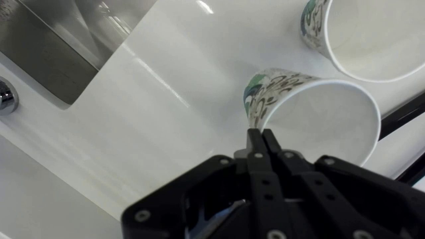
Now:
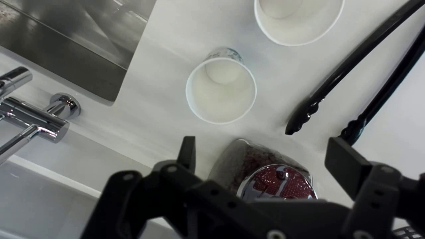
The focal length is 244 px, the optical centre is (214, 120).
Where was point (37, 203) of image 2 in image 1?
out of view
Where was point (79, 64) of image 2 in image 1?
[39, 48]
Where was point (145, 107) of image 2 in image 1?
[113, 122]
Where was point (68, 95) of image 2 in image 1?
[6, 81]
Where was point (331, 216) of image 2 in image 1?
on the gripper
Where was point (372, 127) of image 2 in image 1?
hidden
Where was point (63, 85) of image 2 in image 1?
[4, 66]
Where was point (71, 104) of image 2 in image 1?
[5, 94]
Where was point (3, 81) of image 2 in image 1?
out of view
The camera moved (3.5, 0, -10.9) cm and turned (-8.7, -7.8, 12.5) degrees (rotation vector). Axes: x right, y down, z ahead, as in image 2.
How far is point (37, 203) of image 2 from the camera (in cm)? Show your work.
In image 1: out of view, so can't triangulate
Estimated depth ≈ 37.7 cm
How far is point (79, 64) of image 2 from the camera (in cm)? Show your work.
In image 1: (39, 48)
Lens distortion: small
Without the rotation = (39, 48) rotated by (8.7, 7.8, -12.5) degrees = (64, 50)
Shift in x = 64 − 79 = -15 px
Pixels from centre = 64 − 214 = -150 px
Depth = (focal length × move right − pixels from centre × move ahead) ÷ shift = (244 × 3.5 − (-150) × (-10.9)) ÷ (-15) = (854 − 1635) ÷ (-15) = -781 ÷ (-15) = 52.1 cm
